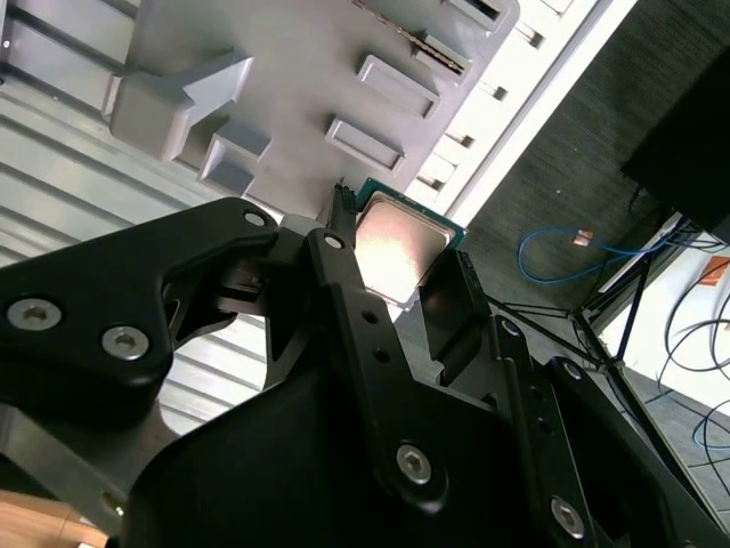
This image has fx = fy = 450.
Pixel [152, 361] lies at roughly 2.6 inches from the camera.
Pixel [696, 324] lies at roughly 51.6 inches from the camera.
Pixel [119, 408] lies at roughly 2.5 inches from the camera.
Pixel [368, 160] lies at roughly 13.0 inches from the camera.
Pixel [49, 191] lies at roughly 14.4 inches from the camera.
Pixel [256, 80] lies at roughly 12.3 inches from the camera.
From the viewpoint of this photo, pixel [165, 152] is 7.8 inches away.
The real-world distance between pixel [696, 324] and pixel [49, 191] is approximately 61.8 inches.
